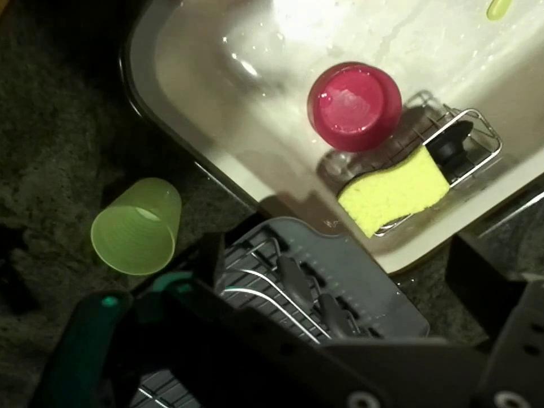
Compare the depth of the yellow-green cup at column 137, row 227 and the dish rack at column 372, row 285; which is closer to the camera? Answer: yellow-green cup
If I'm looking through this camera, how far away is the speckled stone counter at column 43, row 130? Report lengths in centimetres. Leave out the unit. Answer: 41.8
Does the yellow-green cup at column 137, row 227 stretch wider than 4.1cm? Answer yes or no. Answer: yes
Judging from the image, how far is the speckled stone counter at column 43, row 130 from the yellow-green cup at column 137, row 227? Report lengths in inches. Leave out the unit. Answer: 5.8
